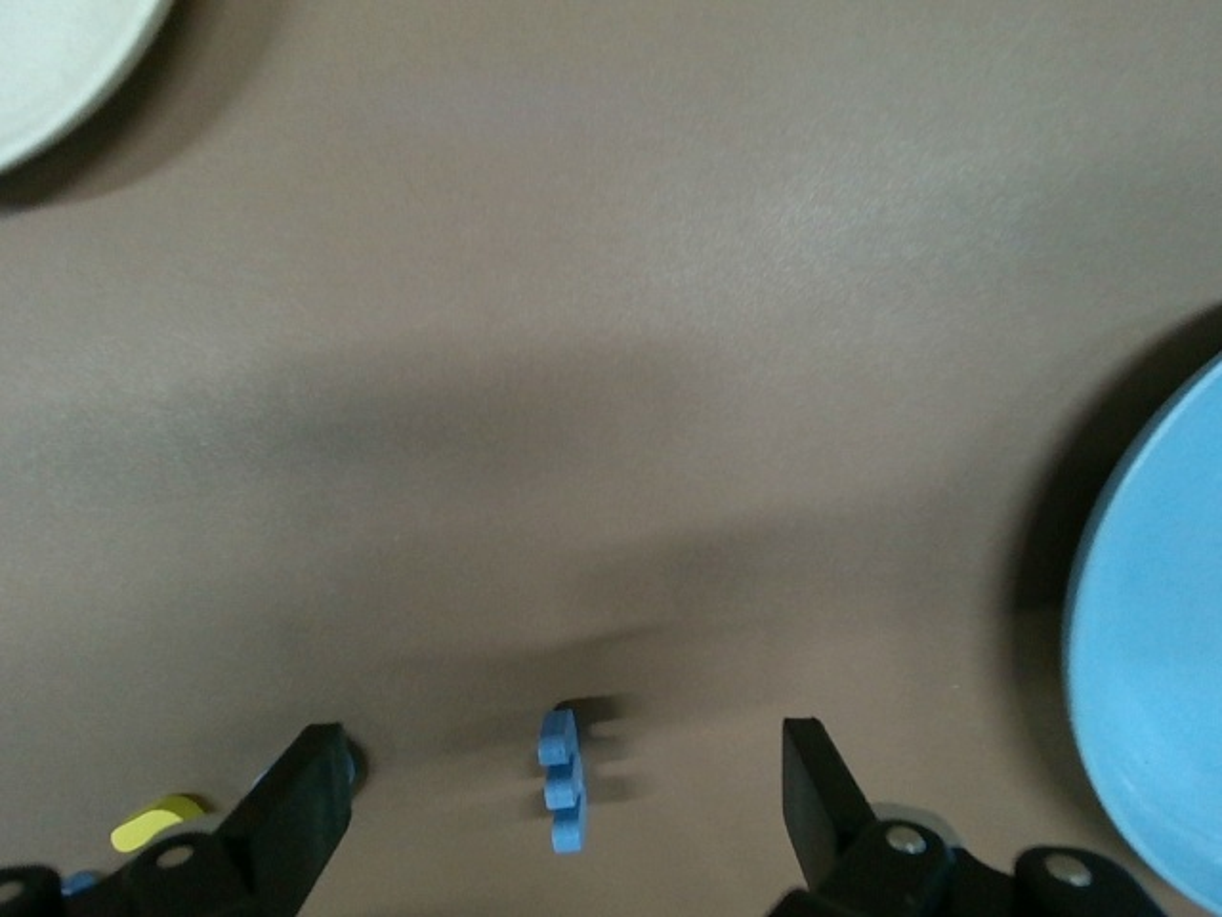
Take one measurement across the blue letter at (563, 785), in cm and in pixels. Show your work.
Real span ≈ 3.9 cm
Edges: (555, 710), (571, 852)
Span in the image = √((571 − 555)² + (852 − 710)²) = 143 px
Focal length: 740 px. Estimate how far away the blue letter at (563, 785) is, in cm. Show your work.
Distance = focal length × real span ÷ span in the image = 740 × 3.9 ÷ 143 = 20.2 cm
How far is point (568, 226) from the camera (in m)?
0.20
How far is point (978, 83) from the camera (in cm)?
19.4
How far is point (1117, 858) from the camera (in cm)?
23.3
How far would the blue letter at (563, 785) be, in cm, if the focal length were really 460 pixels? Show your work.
Distance = focal length × real span ÷ span in the image = 460 × 3.9 ÷ 143 = 12.5 cm
